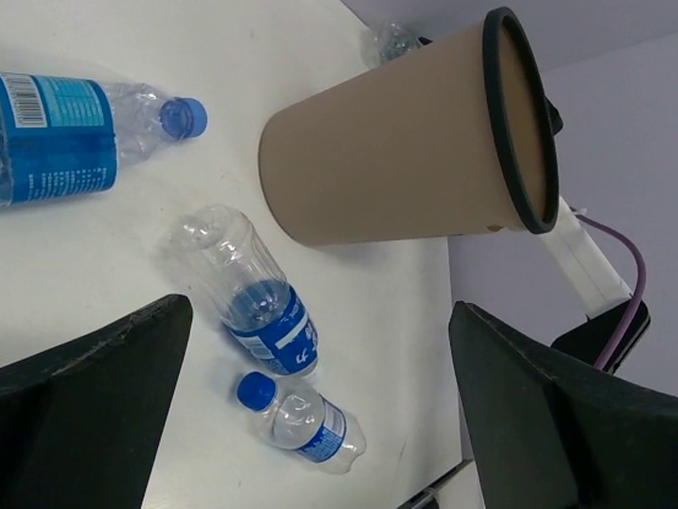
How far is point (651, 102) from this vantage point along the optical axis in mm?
789

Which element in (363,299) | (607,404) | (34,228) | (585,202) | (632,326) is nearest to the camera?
(607,404)

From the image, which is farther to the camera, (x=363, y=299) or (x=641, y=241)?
(x=641, y=241)

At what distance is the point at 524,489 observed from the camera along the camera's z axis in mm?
91

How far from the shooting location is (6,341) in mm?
281

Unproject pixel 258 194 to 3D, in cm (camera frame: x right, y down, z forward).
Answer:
(-8.2, -6.0, 48.5)

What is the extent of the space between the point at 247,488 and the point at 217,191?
10.51 inches

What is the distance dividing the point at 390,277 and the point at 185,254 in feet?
1.319

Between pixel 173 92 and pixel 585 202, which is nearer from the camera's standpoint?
pixel 173 92

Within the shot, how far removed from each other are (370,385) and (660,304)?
49.4 centimetres

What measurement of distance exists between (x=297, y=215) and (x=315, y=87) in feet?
0.657

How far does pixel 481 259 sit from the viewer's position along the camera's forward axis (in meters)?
0.915

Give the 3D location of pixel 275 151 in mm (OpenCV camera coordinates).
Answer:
(-63, -102, 478)

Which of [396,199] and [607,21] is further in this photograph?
[607,21]

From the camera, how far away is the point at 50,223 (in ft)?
1.022

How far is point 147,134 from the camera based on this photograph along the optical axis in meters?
0.350

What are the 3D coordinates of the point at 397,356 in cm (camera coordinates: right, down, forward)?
(8.5, 14.6, 69.4)

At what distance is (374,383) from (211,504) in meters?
0.286

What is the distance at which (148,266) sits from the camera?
36.9 cm

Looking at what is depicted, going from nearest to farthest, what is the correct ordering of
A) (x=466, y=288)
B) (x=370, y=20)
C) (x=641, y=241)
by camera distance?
1. (x=370, y=20)
2. (x=641, y=241)
3. (x=466, y=288)

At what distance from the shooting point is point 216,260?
1.126ft

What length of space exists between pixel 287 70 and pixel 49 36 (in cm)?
27.3

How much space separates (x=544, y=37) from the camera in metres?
0.786
